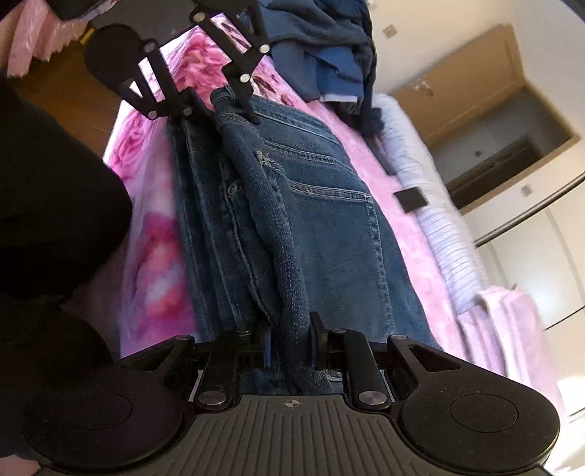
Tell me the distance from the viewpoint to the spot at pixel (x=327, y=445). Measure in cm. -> approximately 4.3 centimeters
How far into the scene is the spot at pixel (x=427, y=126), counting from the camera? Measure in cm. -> approximately 194.5 centimeters
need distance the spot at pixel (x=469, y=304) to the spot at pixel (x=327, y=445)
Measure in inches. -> approximately 35.4 inches
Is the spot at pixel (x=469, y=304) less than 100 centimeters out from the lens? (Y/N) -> Y
